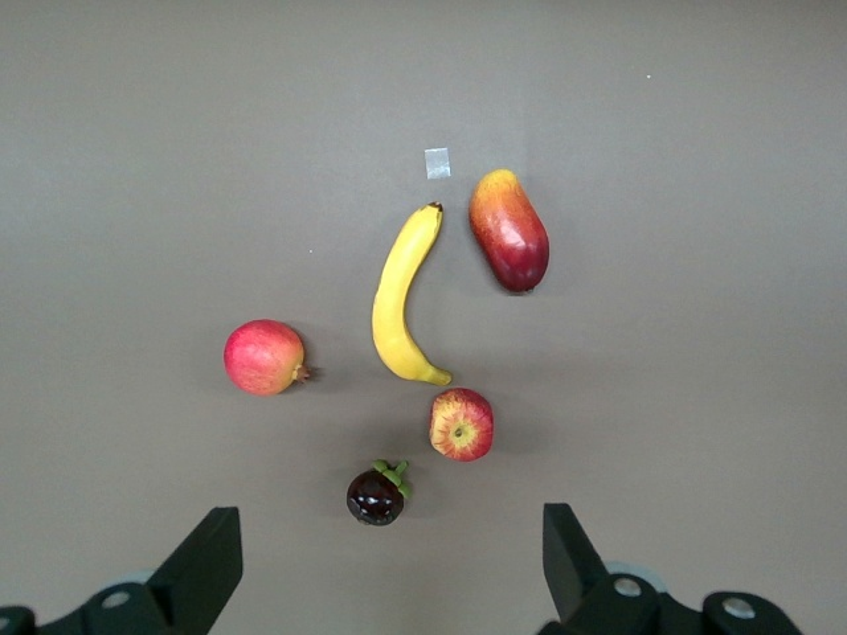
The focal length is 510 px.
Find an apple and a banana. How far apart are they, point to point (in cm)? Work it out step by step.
Apple: at (459, 416), depth ≈ 51.0 cm
Banana: at (401, 353), depth ≈ 52.7 cm
Offset across the image ≈ 8.4 cm
Depth offset = 52.7 - 51.0 = 1.7 cm
Distance = √(offset across the image² + depth offset²) = √(8.4² + 1.7²) = 8.6 cm
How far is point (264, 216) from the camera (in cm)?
54.5
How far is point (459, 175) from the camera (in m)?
0.532
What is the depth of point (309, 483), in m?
0.586
